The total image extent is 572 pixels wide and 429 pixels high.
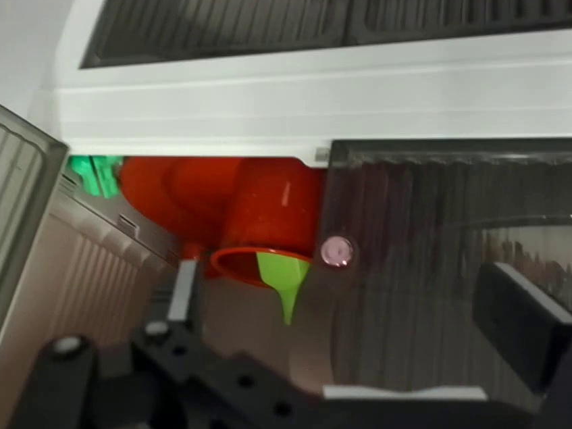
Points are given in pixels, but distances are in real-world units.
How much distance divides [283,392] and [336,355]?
14.3 cm

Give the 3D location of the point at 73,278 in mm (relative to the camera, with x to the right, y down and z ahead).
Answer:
(-187, 56, 420)

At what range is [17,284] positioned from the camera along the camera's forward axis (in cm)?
30.2

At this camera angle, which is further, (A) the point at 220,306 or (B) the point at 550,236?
(A) the point at 220,306

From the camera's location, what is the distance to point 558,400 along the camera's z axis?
0.092 meters

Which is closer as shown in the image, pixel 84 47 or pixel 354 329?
pixel 354 329

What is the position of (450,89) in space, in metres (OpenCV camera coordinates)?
(0.085, -0.065, 0.267)

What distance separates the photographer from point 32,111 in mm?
355

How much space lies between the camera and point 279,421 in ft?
0.266

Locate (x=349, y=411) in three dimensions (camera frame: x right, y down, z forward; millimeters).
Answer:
(11, 34, 86)

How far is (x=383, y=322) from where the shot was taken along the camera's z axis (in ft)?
0.770

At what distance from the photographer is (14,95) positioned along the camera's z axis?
0.366 meters

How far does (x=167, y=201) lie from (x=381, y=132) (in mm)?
251

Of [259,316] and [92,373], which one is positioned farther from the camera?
[259,316]

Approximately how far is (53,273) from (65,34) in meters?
0.192

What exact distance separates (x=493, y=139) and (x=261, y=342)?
37.7cm

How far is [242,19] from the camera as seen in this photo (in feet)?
1.086

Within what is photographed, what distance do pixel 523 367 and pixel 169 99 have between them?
256 millimetres

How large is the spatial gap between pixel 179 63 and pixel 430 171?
0.178 m

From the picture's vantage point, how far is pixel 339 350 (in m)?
0.227

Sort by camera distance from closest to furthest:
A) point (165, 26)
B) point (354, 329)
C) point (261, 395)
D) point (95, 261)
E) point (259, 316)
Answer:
1. point (261, 395)
2. point (354, 329)
3. point (165, 26)
4. point (95, 261)
5. point (259, 316)

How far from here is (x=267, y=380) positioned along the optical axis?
0.090 meters

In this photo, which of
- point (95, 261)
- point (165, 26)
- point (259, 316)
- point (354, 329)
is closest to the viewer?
point (354, 329)
